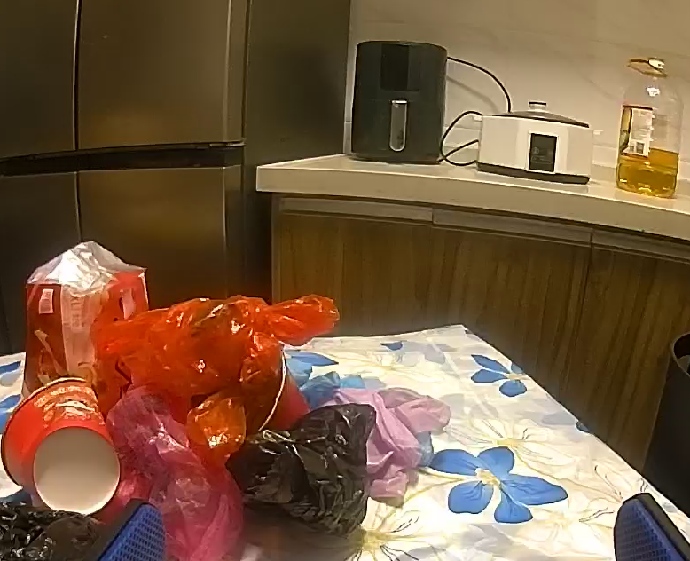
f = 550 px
Compare the depth of the red paper cup @ (61,443) and the fridge @ (141,39). Which is farther?
A: the red paper cup
B: the fridge
B
Compare the depth of the pink bag @ (185,492) and point (522,389). Which is farther?
A: the pink bag @ (185,492)
B: point (522,389)
B
Compare the depth of point (631,138) and point (306,441). Which is farther?
A: point (306,441)
B: point (631,138)
B
Compare the depth of point (275,206) and point (58,272). Which is farther?
A: point (275,206)
B: point (58,272)
A
Compare the depth of point (364,138) and point (363,196). Which is farther?
A: point (363,196)
B: point (364,138)
B
What is the distance between the pink bag @ (185,492) and point (364,138), measured point to point?
A: 0.653 m
B: 0.382 m
C: 1.115 m
D: 0.223 m
C
